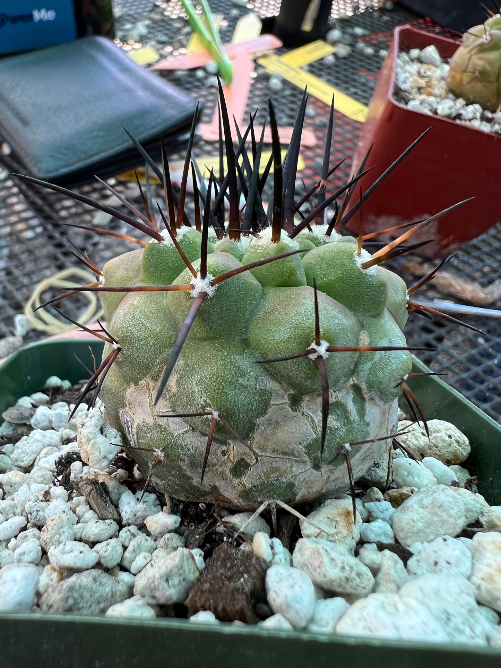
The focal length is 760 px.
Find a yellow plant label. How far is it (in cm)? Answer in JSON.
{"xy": [315, 87], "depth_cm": 31.2}
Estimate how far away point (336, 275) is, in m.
0.111
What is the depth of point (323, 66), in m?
0.334
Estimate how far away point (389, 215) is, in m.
0.235
